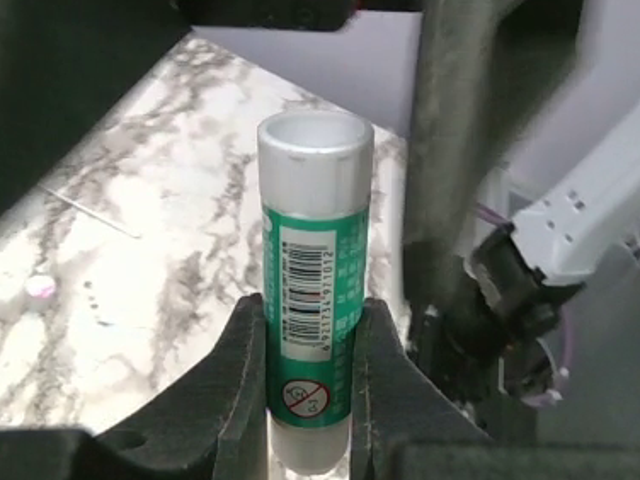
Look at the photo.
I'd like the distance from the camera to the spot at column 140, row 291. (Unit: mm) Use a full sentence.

The estimated depth of the spot at column 140, row 291 from the camera is 548 millimetres.

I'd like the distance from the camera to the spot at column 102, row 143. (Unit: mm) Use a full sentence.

The estimated depth of the spot at column 102, row 143 from the camera is 629 millimetres.

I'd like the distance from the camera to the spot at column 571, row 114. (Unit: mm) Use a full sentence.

The estimated depth of the spot at column 571, row 114 from the camera is 797 millimetres.

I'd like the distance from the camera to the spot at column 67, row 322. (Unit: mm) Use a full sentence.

The estimated depth of the spot at column 67, row 322 from the camera is 507 millimetres.

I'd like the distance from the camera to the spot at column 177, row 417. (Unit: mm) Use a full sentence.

The estimated depth of the spot at column 177, row 417 from the camera is 84 millimetres.

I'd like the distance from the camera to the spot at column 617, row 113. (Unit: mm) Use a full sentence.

The estimated depth of the spot at column 617, row 113 from the camera is 777 millimetres.

